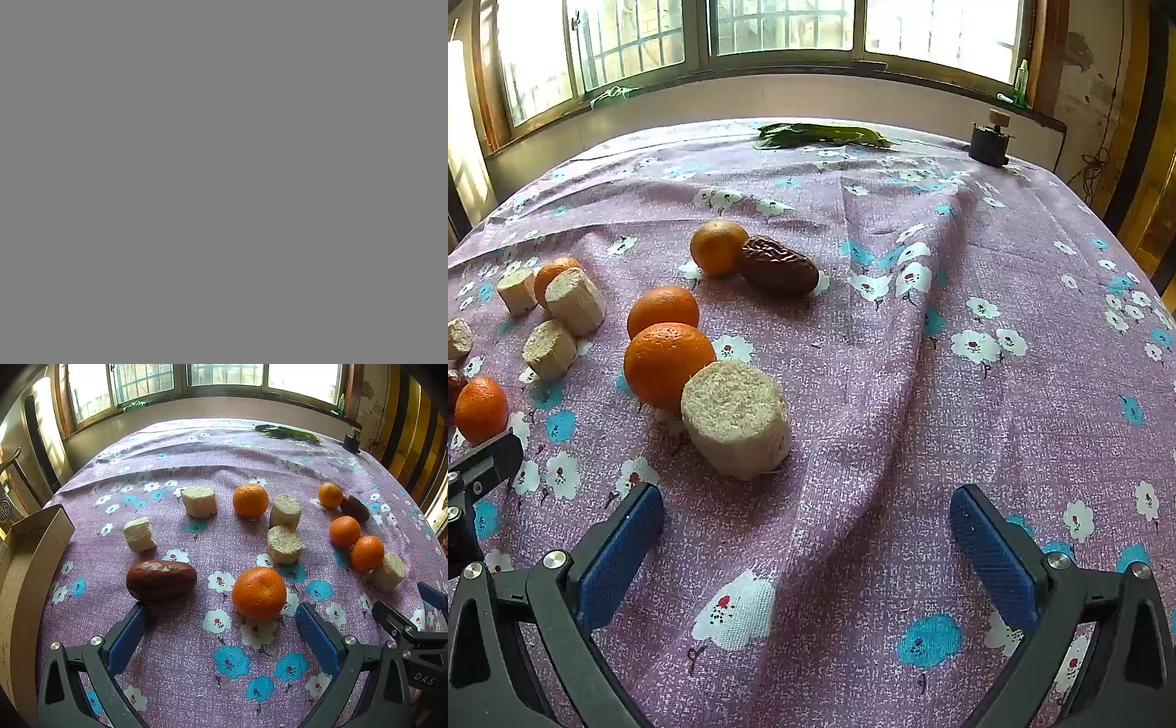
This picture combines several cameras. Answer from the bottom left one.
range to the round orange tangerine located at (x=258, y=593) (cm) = 9.3
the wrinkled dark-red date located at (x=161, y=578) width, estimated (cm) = 2.7
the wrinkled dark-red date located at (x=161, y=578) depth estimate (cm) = 10.1
